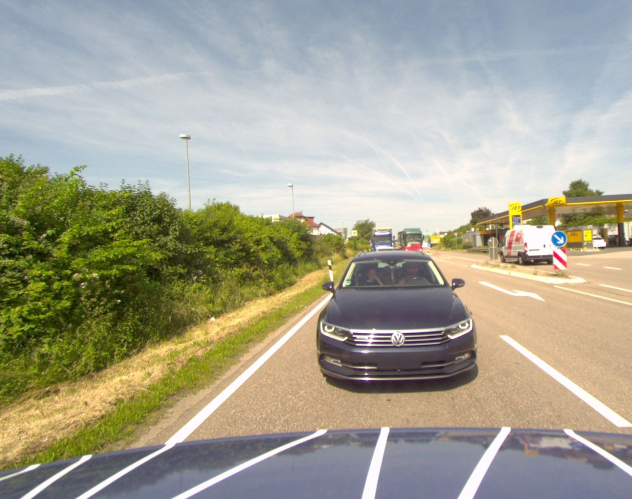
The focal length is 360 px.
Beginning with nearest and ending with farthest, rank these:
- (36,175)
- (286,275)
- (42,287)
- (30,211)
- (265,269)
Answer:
(42,287), (30,211), (36,175), (265,269), (286,275)

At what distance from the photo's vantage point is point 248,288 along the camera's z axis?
15133 millimetres

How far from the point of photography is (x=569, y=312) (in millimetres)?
7198

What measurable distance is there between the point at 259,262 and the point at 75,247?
10.2 metres

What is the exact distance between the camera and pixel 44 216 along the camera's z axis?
773 centimetres

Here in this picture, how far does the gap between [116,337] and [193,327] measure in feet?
7.89

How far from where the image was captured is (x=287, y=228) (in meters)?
26.5

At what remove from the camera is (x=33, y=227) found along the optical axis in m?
7.98

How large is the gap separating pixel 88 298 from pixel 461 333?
6.97 metres

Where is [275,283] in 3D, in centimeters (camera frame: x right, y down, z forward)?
(-156, 153, 1655)

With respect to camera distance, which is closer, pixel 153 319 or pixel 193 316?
pixel 153 319

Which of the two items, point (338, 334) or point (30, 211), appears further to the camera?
point (30, 211)

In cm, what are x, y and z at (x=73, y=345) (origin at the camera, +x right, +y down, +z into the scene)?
(-395, 162, 701)

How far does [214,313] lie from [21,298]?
14.8 feet

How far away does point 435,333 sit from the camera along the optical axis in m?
3.52

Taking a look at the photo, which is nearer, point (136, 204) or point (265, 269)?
point (136, 204)

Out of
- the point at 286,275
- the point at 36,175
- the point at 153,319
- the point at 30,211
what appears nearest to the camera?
the point at 30,211

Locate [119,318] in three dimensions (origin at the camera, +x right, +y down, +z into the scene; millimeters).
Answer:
(-3882, 1420, 8323)

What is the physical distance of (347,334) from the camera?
3.71 meters

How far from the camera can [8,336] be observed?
6.78 meters

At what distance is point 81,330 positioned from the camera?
7.46 m

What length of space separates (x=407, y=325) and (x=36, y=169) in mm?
10188

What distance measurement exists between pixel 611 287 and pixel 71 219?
14954 millimetres
